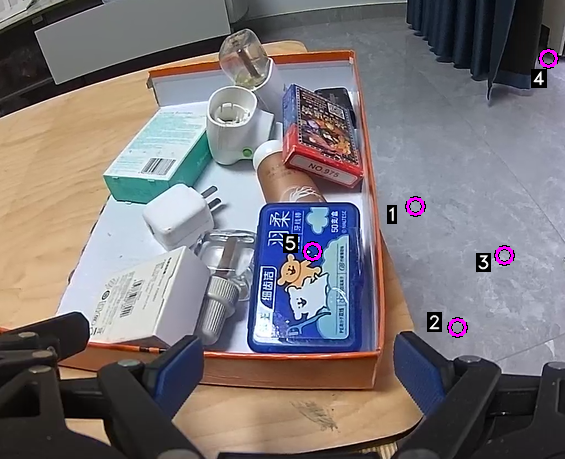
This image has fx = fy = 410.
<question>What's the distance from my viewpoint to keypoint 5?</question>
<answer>around 22.6 cm</answer>
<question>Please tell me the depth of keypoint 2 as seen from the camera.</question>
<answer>around 65.2 cm</answer>
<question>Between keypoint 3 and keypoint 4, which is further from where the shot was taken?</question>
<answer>keypoint 4</answer>
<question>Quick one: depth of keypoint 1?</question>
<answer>around 85.0 cm</answer>
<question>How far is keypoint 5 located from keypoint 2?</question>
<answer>around 53.7 cm</answer>
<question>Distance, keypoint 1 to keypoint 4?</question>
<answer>around 113.2 cm</answer>
